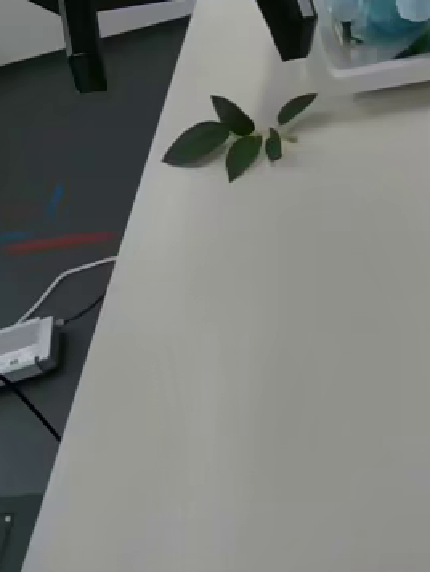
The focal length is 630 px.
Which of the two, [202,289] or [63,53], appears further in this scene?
[63,53]

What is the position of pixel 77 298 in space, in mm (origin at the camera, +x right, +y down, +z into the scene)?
(-357, 31, 1653)

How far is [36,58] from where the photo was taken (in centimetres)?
265.6

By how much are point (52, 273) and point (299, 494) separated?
1474 millimetres

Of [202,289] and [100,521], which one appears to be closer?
[100,521]

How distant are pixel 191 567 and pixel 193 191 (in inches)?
13.02

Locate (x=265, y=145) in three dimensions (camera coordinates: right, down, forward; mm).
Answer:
(48, -134, 588)

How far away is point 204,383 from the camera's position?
1.469 feet

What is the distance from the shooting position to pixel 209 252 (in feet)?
1.735

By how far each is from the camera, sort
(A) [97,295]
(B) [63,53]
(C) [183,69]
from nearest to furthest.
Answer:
(C) [183,69] → (A) [97,295] → (B) [63,53]

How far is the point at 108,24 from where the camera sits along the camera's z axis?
250.4cm

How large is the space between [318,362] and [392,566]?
0.132m

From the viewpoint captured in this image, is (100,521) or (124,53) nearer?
(100,521)

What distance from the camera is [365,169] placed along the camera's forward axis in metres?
0.528

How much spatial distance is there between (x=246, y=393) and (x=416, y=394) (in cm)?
11.0

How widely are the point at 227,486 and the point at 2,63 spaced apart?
266.0 cm

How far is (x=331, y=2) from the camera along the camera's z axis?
578 millimetres

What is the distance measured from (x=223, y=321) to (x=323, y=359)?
86mm

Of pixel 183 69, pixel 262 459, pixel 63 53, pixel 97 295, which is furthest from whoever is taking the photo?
pixel 63 53

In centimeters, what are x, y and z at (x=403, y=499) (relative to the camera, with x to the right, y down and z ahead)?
(10.3, 11.6, 35.5)

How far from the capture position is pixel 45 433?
1403 millimetres

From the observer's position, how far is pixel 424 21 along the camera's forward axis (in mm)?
544

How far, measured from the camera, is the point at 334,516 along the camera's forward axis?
1.188 feet
